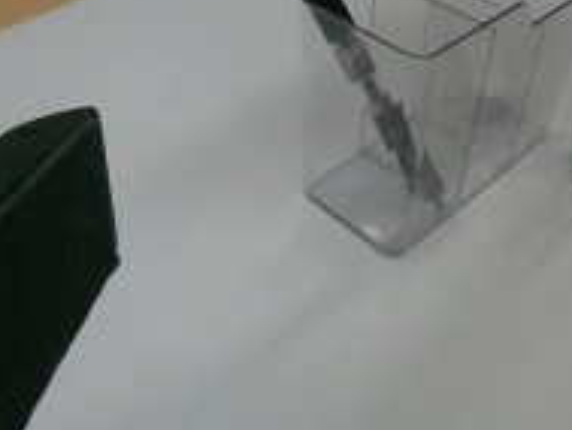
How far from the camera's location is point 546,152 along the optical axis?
32.7 cm

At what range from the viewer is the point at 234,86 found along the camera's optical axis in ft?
1.230

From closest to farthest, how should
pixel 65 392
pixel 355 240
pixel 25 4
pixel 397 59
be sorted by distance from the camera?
pixel 397 59 → pixel 65 392 → pixel 355 240 → pixel 25 4

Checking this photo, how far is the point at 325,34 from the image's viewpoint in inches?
9.32

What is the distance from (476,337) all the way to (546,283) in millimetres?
43

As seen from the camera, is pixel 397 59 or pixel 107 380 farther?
pixel 107 380

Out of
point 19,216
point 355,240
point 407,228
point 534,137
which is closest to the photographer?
point 19,216

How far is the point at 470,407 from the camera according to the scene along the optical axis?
0.770 ft

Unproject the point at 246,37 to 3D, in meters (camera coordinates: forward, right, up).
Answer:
(0.410, -0.024, 0.111)

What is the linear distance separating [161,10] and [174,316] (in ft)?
0.806

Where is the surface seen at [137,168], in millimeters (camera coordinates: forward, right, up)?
(329, -72, 23)

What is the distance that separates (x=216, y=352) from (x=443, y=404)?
8.6 cm

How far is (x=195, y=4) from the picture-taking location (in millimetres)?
439

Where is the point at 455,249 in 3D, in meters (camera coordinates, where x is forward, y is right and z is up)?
(0.285, 0.075, -0.015)

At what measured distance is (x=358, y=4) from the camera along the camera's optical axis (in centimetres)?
26.1

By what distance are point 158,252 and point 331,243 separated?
2.95 inches

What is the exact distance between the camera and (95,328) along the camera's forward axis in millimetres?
265

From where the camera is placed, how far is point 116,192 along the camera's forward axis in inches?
12.57

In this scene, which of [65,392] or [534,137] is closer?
[65,392]

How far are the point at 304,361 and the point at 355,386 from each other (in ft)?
0.070

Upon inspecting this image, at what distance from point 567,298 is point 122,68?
27.4cm

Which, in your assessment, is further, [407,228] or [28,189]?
[407,228]

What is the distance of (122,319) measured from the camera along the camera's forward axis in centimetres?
26.8
